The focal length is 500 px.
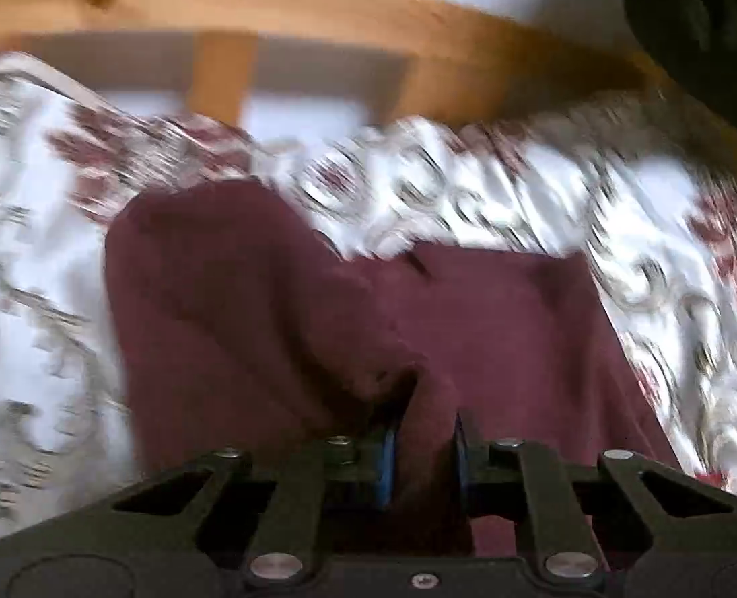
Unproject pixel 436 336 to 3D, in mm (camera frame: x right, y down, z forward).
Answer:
(38, 21, 280)

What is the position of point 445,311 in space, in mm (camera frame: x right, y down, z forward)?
(45, 7, 291)

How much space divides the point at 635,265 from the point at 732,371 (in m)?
0.118

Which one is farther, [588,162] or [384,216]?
[588,162]

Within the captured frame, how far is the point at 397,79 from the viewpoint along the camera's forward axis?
439 millimetres

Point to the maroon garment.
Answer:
(258, 307)

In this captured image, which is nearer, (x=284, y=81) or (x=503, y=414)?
(x=503, y=414)

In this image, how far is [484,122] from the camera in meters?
0.489

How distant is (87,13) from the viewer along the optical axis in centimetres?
28.4

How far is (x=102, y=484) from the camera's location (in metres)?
0.202

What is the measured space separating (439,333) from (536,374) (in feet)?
0.199

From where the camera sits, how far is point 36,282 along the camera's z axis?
25.8 centimetres

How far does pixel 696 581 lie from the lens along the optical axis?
0.154ft

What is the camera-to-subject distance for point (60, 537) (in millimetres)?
61

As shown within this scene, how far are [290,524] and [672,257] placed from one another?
38.5 cm

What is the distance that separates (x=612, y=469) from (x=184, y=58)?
401mm

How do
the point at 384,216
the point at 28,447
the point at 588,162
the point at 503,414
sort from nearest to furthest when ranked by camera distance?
the point at 28,447, the point at 503,414, the point at 384,216, the point at 588,162

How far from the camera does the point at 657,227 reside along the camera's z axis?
36.5 centimetres
